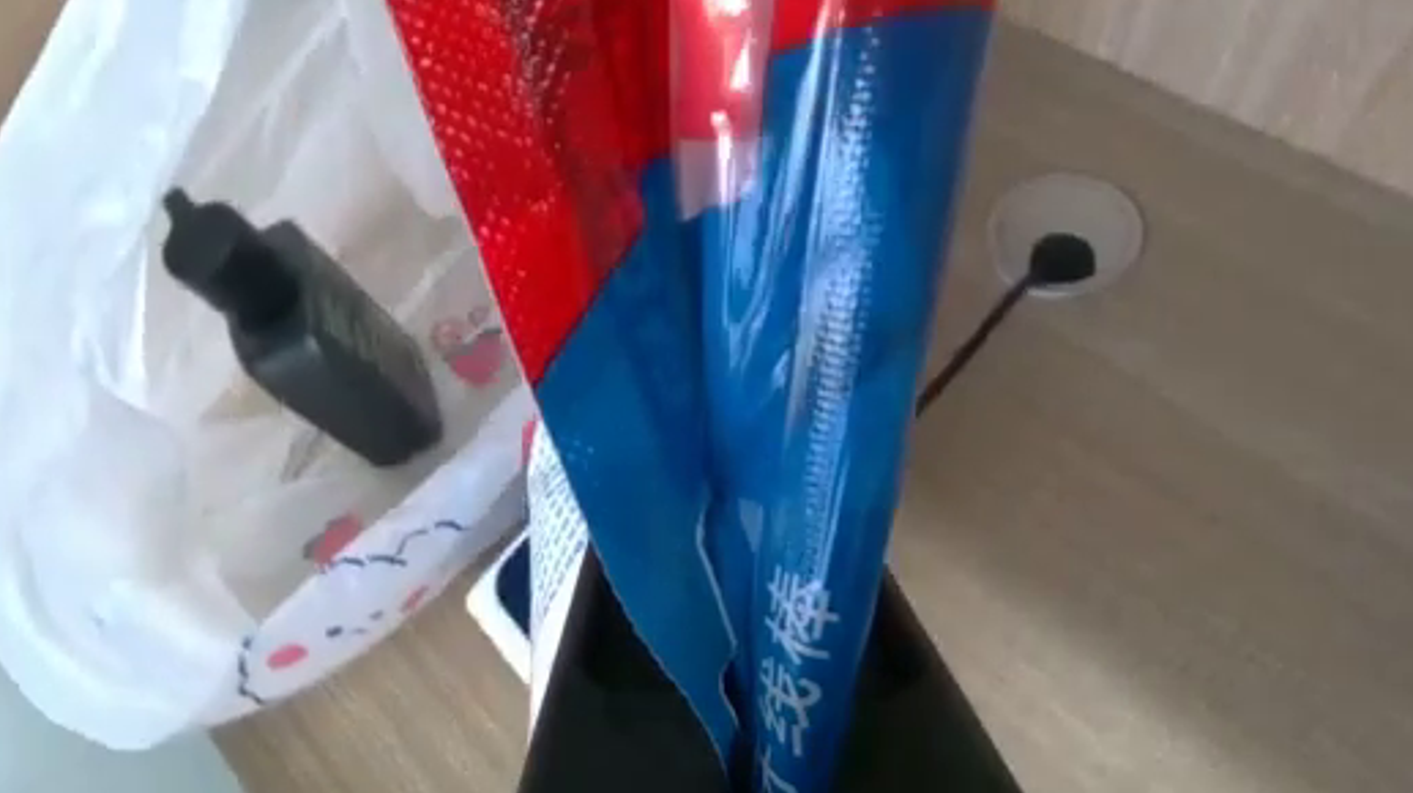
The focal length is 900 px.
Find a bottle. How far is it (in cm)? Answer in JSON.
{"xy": [332, 356], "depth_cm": 33.8}
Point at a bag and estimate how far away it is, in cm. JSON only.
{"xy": [189, 553], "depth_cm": 39.5}
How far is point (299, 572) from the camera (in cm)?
38.9
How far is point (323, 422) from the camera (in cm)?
36.6
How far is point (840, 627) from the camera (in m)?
0.069
